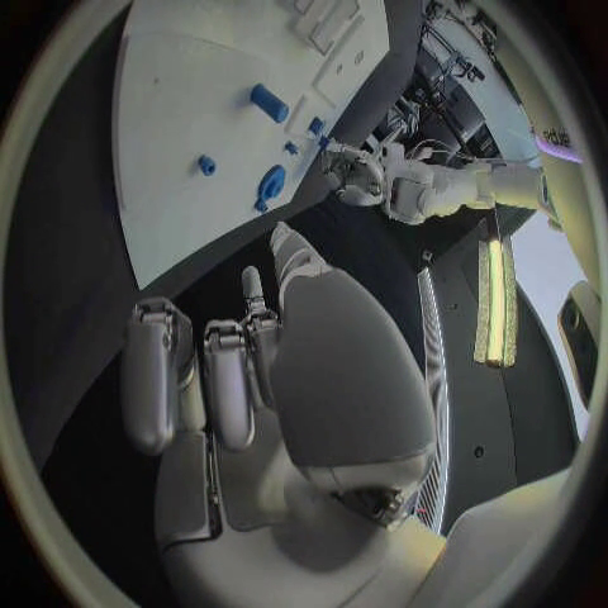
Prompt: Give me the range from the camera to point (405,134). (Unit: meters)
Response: Roughly 1.122 m from the viewpoint.

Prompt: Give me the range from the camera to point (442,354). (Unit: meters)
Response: Roughly 1.490 m from the viewpoint.

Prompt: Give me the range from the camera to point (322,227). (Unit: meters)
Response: Roughly 1.415 m from the viewpoint.

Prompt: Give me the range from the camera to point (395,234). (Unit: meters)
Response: Roughly 2.498 m from the viewpoint.

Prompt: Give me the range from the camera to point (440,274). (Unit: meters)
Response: Roughly 2.193 m from the viewpoint.

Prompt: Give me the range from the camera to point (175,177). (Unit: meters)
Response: Roughly 0.115 m from the viewpoint.

